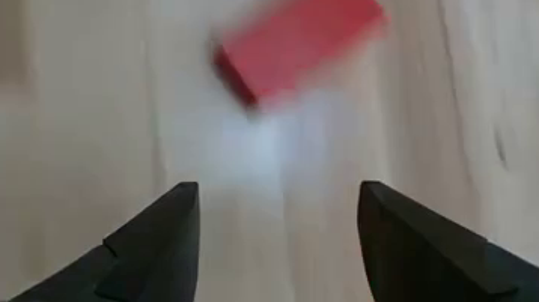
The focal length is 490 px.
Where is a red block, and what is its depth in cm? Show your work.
Pixel: (298, 33)
Edges: (271, 2), (320, 69)
Span in the image = sqrt((320 - 271)**2 + (69 - 2)**2) = 83 px
Physical span ~ 3.0 cm
Depth = focal length * physical span / span in the image = 490 * 3.0 / 83 = 17.7 cm
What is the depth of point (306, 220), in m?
0.18
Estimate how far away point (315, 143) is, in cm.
18.9
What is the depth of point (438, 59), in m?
0.20
